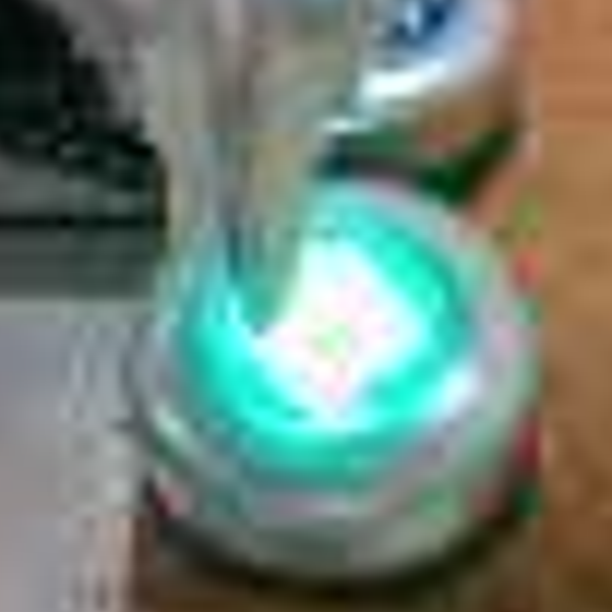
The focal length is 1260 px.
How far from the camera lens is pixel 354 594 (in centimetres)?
20.8

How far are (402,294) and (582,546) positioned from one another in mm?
54

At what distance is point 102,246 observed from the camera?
6.280 ft

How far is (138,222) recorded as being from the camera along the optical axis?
6.350ft

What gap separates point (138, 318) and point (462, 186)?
82mm

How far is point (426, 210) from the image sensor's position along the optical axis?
216 millimetres

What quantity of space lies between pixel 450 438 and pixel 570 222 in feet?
0.275

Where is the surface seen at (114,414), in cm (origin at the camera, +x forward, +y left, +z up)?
(74.9, 11.4, -6.4)

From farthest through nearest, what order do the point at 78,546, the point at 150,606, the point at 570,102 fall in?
the point at 78,546 → the point at 570,102 → the point at 150,606

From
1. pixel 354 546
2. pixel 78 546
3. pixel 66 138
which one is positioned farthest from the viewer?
pixel 66 138

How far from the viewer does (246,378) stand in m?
0.196

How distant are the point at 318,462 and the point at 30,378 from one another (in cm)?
60.1

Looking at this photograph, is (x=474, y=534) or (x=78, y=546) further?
(x=78, y=546)

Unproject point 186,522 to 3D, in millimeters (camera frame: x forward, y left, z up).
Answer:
(208, 20, -35)

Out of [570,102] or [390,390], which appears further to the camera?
[570,102]

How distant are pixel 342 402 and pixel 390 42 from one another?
0.079 metres

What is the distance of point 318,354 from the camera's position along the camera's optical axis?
0.197 meters

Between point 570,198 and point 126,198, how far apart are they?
1679 millimetres

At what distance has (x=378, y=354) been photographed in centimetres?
19.7

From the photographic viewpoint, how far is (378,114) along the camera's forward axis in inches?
9.21

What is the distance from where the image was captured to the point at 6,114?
1.913 m

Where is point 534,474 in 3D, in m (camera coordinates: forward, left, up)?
(0.217, -0.039, -0.029)

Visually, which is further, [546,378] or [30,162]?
[30,162]
